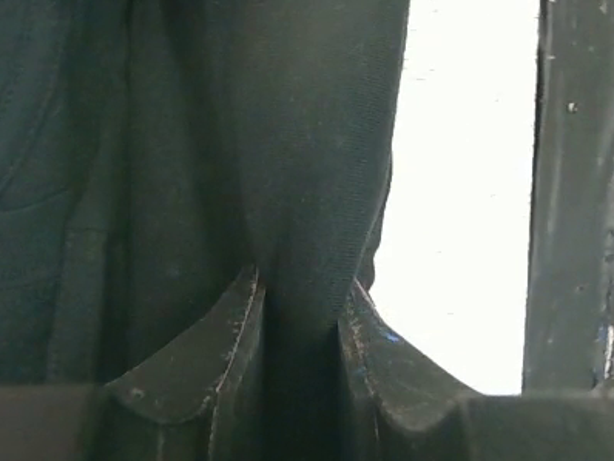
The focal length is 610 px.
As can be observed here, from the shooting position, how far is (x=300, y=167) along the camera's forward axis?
0.129 m

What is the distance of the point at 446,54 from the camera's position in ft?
0.756

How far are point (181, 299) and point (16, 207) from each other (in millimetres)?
46

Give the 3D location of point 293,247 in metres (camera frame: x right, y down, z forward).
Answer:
(-0.003, 0.004, 0.128)

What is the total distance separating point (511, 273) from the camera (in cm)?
26.7

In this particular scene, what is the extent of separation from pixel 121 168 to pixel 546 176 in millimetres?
199

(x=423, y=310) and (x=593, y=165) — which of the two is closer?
(x=423, y=310)

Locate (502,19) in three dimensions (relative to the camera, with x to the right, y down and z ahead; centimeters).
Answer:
(8.0, -8.7, 24.5)

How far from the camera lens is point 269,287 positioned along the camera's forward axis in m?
0.129

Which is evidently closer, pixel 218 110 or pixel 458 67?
pixel 218 110

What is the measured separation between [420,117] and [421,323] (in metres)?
0.080

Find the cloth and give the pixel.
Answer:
(256, 114)

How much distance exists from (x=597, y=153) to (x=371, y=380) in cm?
26.0

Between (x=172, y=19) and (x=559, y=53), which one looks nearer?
(x=172, y=19)

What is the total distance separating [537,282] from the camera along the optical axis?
281 mm

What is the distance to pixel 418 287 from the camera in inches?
9.31

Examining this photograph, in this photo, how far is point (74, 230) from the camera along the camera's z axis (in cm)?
15.1

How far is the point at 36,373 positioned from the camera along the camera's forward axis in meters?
0.151
